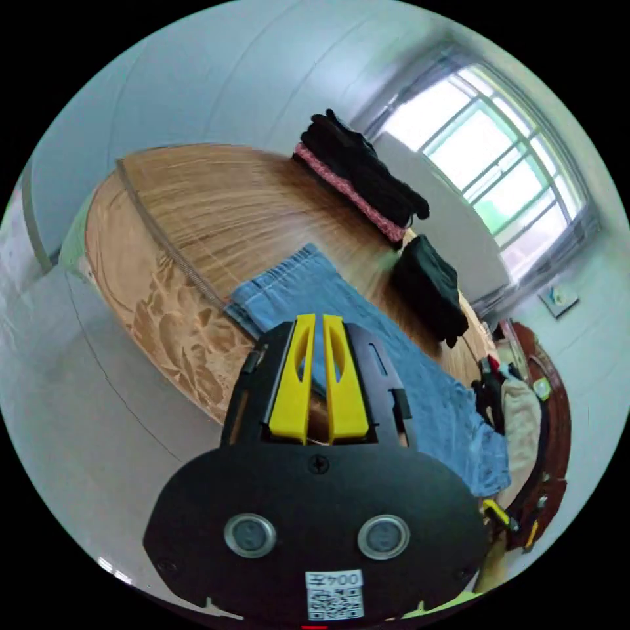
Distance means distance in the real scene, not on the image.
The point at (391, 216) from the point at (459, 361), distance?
Looks like 767 mm.
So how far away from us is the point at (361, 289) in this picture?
I'd estimate 483 mm.
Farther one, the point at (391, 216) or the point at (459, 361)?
The point at (391, 216) is further.
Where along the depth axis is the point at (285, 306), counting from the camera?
Estimated at 306 mm.
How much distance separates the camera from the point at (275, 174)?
About 608 mm.
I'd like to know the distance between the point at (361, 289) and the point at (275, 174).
~601 mm
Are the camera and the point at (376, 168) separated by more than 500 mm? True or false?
true
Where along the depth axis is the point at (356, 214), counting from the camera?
Around 827 mm.
